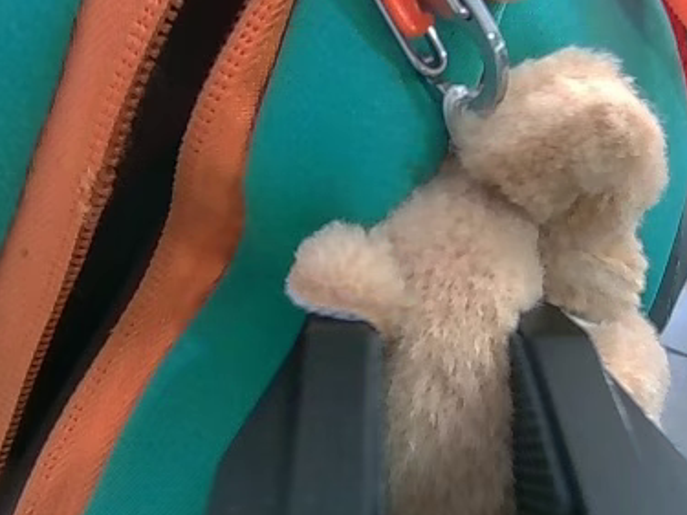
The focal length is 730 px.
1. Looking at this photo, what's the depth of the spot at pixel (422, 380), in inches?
3.0 inches
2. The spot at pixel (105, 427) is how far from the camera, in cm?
9.2 centimeters
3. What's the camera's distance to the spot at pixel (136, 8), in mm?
76 millimeters
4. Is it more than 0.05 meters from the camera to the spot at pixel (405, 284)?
yep
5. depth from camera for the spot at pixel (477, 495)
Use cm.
7.4 centimeters
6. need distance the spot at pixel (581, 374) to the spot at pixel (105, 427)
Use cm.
5.8 centimeters
